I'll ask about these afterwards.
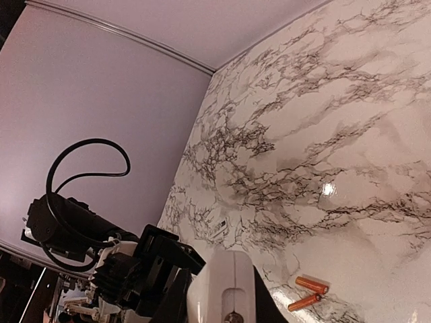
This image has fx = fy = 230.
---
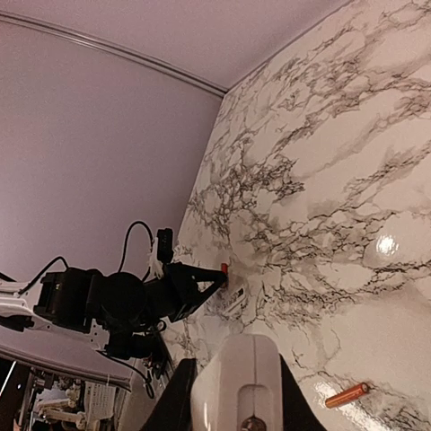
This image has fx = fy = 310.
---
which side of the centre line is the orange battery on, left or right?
right
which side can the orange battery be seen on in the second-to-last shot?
right
